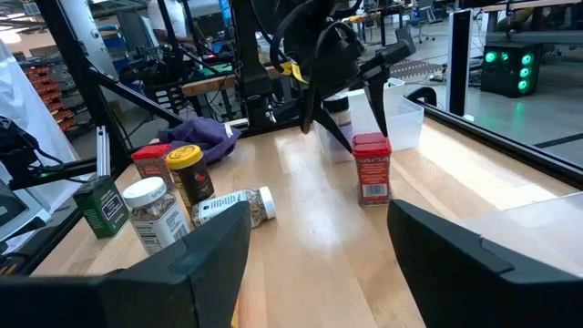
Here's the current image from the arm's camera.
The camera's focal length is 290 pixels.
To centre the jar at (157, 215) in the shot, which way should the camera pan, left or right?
Left
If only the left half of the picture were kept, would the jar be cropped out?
No
